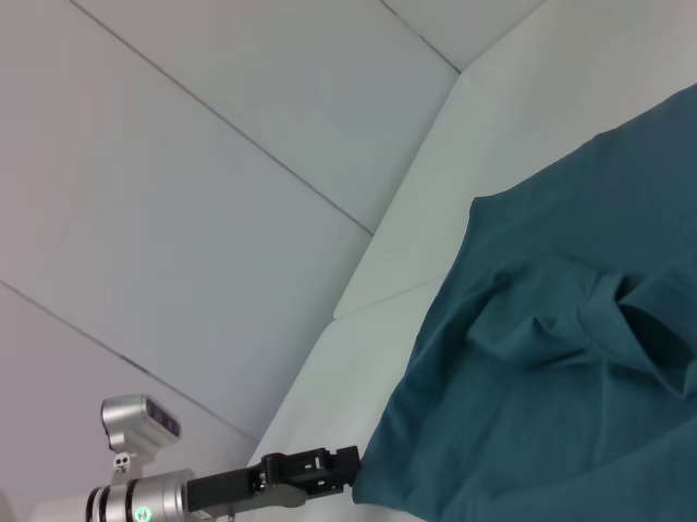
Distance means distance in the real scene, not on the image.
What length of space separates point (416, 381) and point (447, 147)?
55.0 cm

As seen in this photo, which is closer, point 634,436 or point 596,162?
point 634,436

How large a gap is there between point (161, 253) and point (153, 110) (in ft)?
0.753

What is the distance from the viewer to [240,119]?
1103 mm

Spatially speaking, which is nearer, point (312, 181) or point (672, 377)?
point (672, 377)

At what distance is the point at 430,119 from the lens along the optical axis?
1266 mm

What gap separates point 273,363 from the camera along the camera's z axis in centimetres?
105.2

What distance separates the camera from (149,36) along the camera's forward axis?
3.471 ft

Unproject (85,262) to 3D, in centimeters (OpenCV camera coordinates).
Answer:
(-39.2, -0.2, 96.7)

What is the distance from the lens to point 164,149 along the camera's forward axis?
104.2 centimetres

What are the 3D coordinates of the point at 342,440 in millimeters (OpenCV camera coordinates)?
(-14, 194, 723)

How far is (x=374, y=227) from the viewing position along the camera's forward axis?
3.848 ft

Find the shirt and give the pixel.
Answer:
(566, 413)

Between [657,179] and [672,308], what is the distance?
0.148 metres

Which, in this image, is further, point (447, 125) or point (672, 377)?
point (447, 125)

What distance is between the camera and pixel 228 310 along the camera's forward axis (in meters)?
1.039

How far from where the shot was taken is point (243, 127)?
1104 millimetres

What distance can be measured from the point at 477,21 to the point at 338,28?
0.831ft
